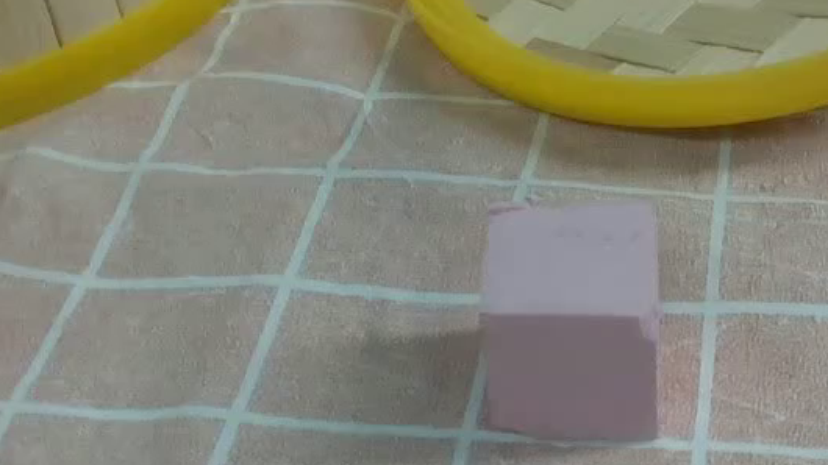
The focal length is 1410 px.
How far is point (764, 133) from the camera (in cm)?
35.9
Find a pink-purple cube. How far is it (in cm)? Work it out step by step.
Position in the image: (571, 255)
Opposite edges: (571, 206), (571, 439)
Size in the image = 439 − 206 = 233 px
Physical size ≈ 4.7 cm
Depth = focal length × physical size ÷ size in the image = 1410 × 4.7 ÷ 233 = 28.4 cm
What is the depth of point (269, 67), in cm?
38.8
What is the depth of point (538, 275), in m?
0.270
